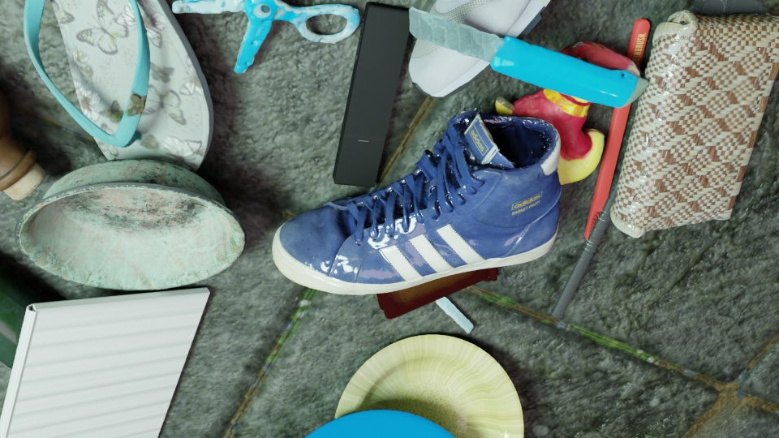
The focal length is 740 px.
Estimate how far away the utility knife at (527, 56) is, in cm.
50.2
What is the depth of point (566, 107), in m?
0.57
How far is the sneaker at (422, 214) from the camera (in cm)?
56.3
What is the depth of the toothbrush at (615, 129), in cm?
64.6
